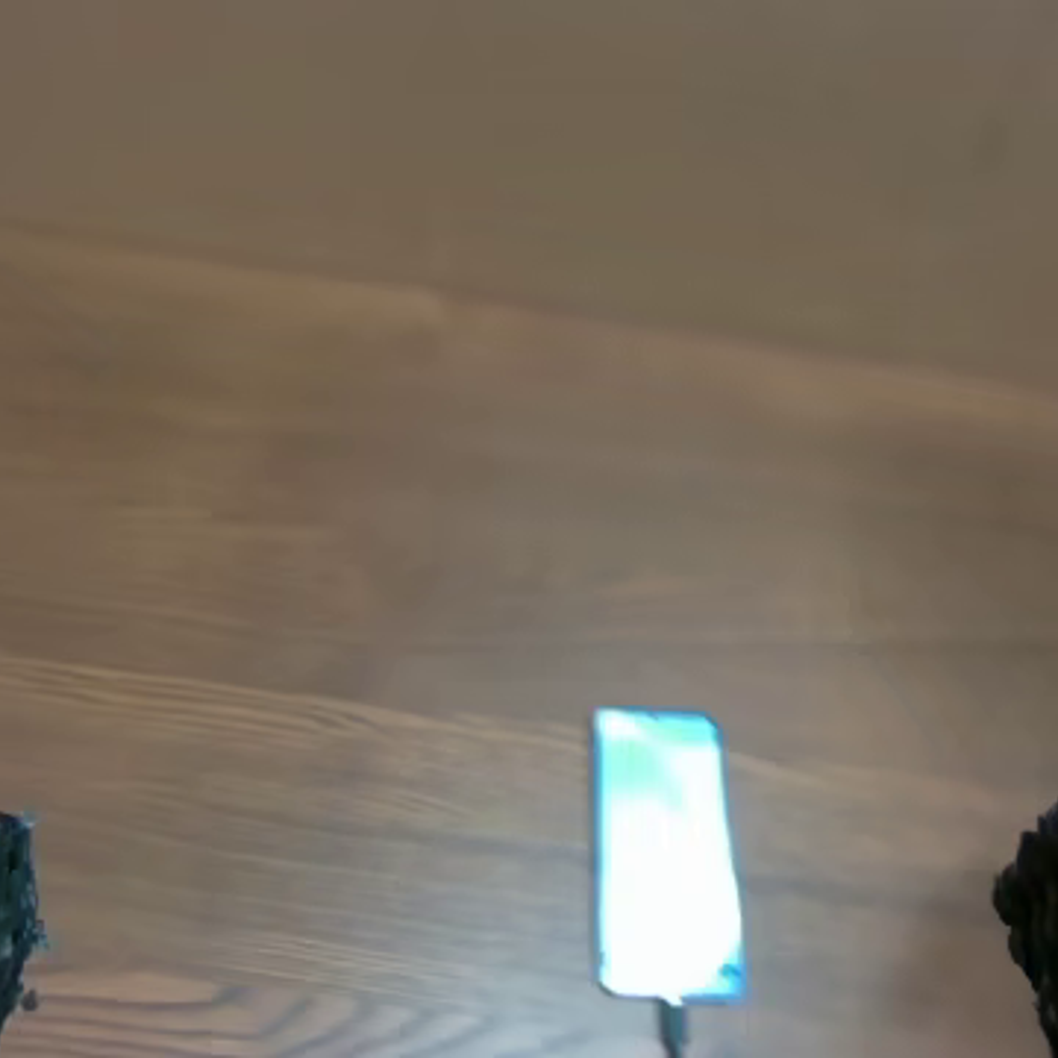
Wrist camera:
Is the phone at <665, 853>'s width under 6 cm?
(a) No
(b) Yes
(a) No
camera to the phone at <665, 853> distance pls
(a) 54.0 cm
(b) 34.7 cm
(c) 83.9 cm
(a) 54.0 cm
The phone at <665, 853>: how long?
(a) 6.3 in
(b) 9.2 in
(a) 6.3 in
